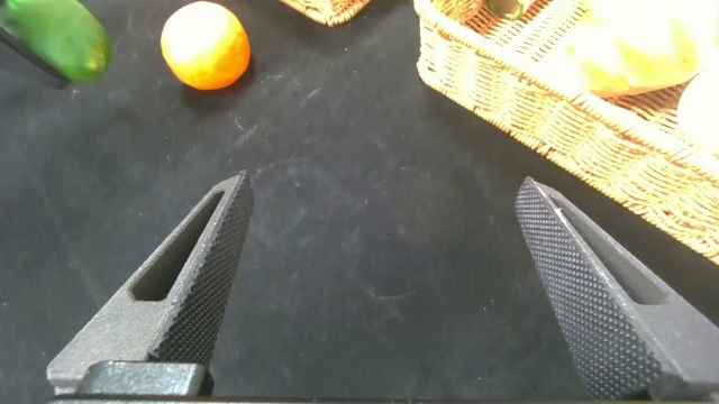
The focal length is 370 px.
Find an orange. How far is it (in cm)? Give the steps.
Pixel: (205, 45)
Endpoints: (167, 65), (243, 27)
Apparent size = sqrt((243 - 167)**2 + (65 - 27)**2) = 85 px
Physical size ~ 7.3 cm
Distance = focal length * physical size / apparent size = 370 * 7.3 / 85 = 31.8 cm
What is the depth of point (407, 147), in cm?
28.2
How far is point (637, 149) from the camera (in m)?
0.194
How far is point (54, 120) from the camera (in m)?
0.366
